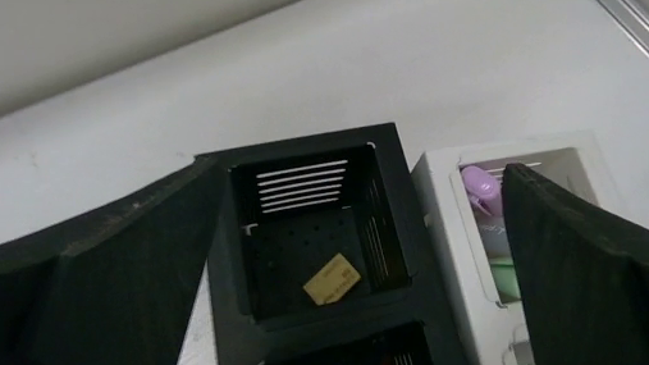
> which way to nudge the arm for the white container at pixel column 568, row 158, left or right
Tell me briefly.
right
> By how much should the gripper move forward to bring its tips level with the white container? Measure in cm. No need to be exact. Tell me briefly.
Looks like 8 centimeters.
